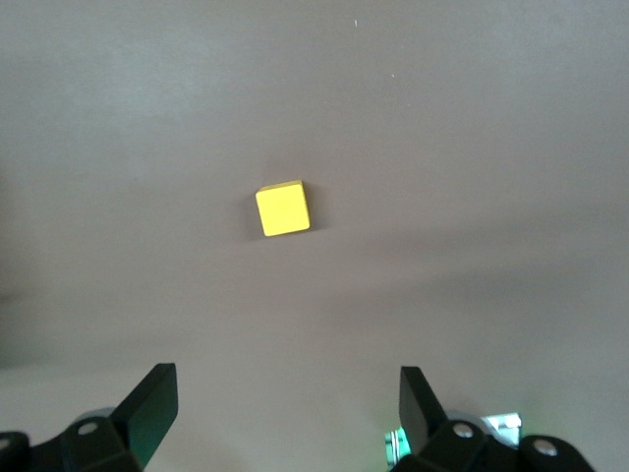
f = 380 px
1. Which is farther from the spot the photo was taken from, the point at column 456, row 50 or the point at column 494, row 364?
point at column 494, row 364
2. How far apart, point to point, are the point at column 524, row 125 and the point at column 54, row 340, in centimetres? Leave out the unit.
63.8
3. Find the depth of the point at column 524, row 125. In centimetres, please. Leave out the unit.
43.6
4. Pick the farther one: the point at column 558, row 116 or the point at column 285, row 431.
point at column 285, row 431
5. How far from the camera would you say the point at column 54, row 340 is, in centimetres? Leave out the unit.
48.8
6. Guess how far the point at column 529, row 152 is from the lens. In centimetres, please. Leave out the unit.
44.4
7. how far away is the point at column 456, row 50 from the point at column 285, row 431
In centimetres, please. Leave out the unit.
52.6
